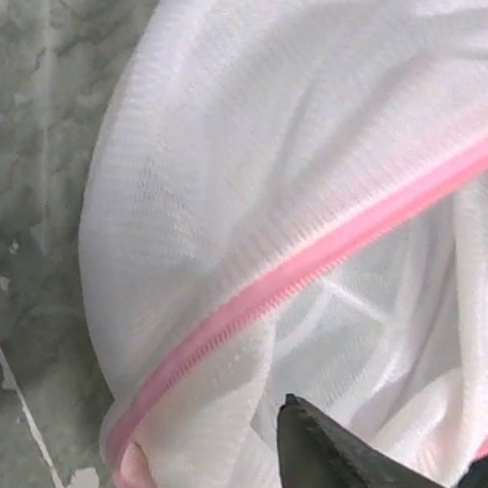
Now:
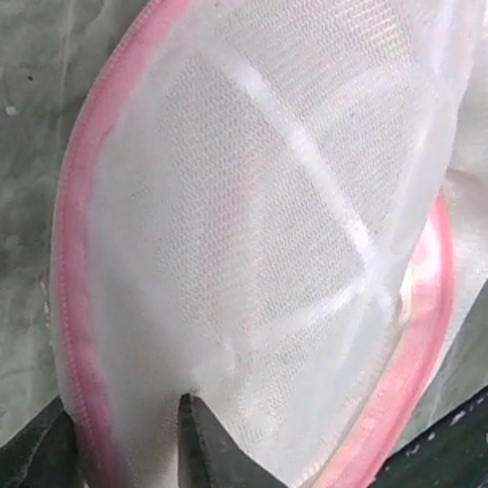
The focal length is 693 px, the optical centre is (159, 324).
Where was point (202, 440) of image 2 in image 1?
on the gripper
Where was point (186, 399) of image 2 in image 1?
moved
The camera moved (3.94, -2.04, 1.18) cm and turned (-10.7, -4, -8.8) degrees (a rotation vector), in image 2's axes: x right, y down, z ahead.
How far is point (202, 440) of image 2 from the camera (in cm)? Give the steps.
Match in image 1: it moves with the camera, so can't triangulate
Depth ≈ 11.1 cm
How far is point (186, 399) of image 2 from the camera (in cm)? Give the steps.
Match in image 1: it moved, so can't triangulate
Depth ≈ 13.7 cm
